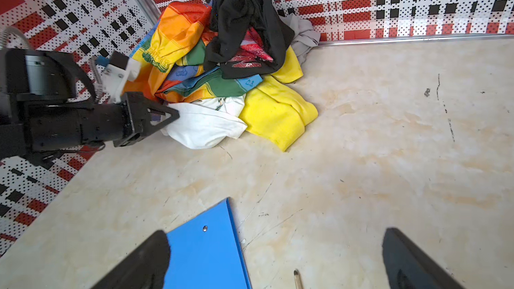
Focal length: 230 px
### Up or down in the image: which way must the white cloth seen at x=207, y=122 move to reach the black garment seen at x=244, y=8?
Up.

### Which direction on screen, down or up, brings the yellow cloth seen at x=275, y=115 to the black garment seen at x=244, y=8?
Up.

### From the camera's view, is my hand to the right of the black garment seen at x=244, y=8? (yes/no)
Yes.

